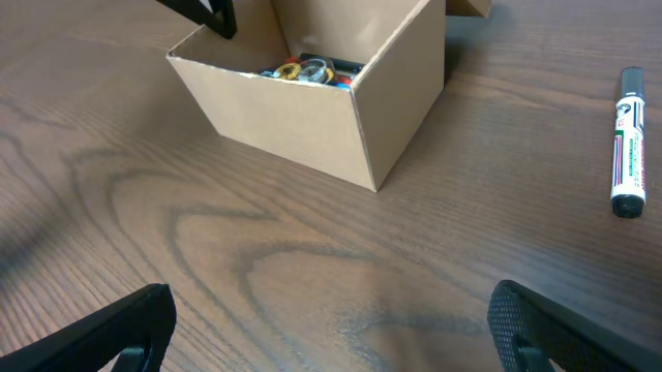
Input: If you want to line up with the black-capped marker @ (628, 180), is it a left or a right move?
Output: right
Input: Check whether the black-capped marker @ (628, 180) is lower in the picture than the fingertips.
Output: no
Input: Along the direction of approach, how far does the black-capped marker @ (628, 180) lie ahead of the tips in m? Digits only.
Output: 0.116
